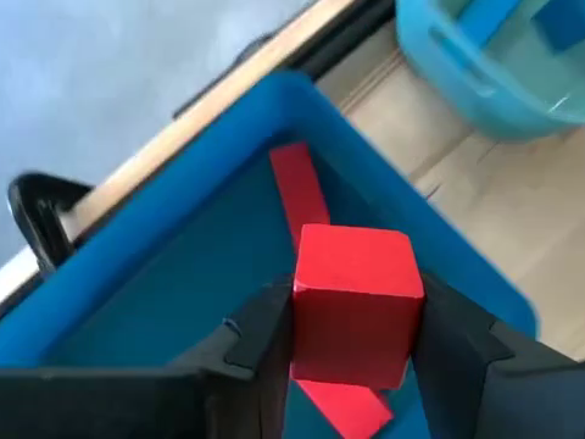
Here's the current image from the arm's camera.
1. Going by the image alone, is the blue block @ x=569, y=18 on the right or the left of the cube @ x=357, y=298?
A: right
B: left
A
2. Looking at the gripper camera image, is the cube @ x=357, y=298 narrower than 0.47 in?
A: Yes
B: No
B
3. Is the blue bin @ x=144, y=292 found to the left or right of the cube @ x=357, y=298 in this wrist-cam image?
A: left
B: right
A
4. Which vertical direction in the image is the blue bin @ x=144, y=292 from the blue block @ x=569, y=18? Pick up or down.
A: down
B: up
A
